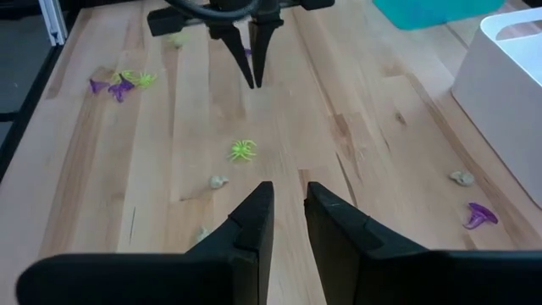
Q: How far off is point column 439, row 136 from whoever took this picture?
A: Approx. 29.1cm
Q: Need depth of point column 299, row 215 from the camera.
A: Approx. 25.3cm
Q: So how much further back is point column 498, row 23 than point column 360, row 274, then?
A: Approx. 21.1cm
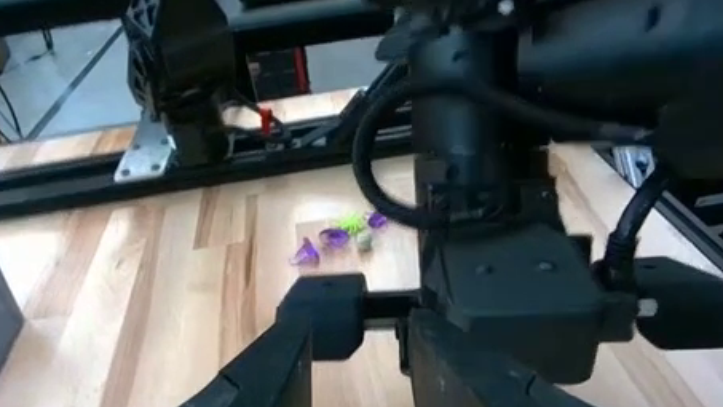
Q: How far off is point column 554, row 24 from whoever took this picture?
A: Approx. 17.1cm
Q: Need depth of point column 77, row 233 from the camera.
A: Approx. 44.7cm
Q: So how much further back is point column 313, row 173 than point column 650, row 318, then?
A: Approx. 31.7cm
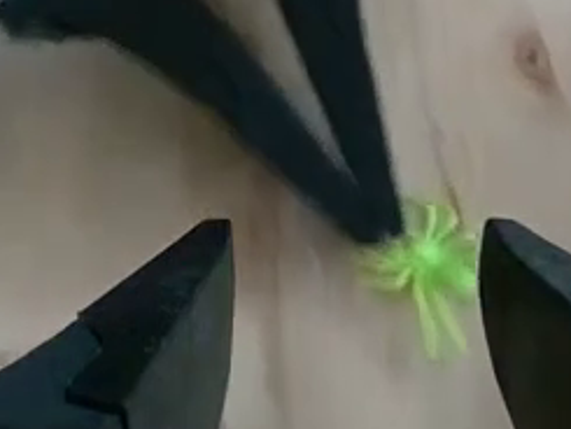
Q: How far off is point column 553, row 220 from whoever took this picture?
A: Approx. 15.5cm
Q: Need depth of point column 539, row 285 from the camera.
A: Approx. 8.7cm
Q: So how much further back is point column 406, row 73 than point column 203, row 343, then?
A: Approx. 8.5cm
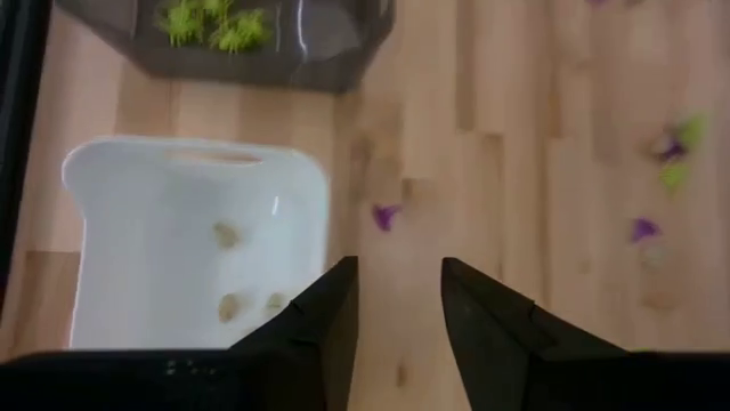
Q: How far off is point column 140, row 119 from whoever took this picture?
A: Approx. 27.3cm
Q: Need depth of point column 274, row 82 from the camera.
A: Approx. 28.3cm
Q: So how much further back is point column 484, row 194 than point column 183, row 203, then?
A: Approx. 4.7cm
